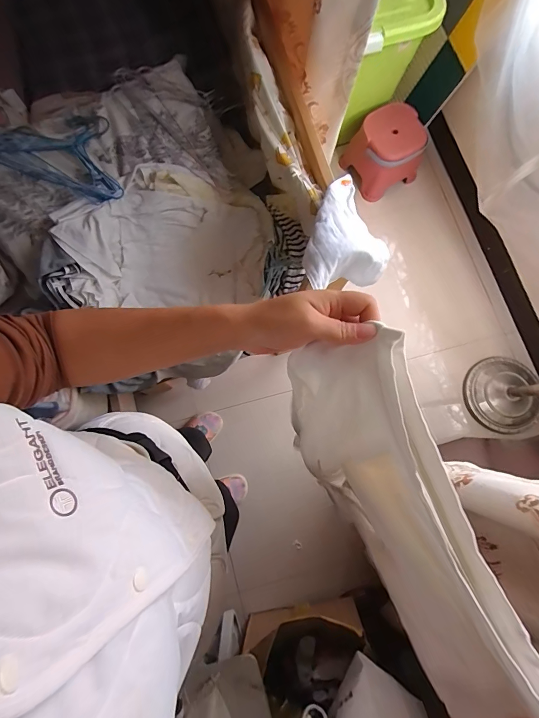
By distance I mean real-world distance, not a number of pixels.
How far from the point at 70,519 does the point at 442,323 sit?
5.757 ft

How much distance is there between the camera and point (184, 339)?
31.7 cm

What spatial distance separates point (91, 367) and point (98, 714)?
0.814 ft

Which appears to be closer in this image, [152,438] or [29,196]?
[152,438]

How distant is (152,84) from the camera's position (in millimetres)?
845

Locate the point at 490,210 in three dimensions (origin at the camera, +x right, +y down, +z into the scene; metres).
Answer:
(0.773, -0.526, 1.304)

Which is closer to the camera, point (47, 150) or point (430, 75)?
point (47, 150)

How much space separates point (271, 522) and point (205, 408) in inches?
18.63

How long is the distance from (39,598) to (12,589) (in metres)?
0.013

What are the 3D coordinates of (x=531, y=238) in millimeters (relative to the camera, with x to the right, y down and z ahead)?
(889, -413, 1275)

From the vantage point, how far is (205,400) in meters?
1.305

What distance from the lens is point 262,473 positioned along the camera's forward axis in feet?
4.288

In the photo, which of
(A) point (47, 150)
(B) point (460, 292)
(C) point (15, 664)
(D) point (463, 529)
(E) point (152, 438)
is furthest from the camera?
(B) point (460, 292)

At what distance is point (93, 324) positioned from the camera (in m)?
0.323

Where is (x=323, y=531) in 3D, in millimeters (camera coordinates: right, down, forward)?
(177, 587, 1213)

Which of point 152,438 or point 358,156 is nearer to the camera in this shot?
point 152,438

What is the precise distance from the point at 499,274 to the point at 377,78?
847 mm

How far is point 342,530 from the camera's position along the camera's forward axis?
1194 mm

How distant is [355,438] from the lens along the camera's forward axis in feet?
1.197

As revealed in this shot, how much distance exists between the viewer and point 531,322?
1397 millimetres

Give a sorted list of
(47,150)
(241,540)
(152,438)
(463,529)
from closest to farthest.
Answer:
(463,529)
(152,438)
(47,150)
(241,540)

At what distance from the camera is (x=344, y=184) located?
65.9 centimetres

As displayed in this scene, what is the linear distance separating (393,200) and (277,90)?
104.9 centimetres
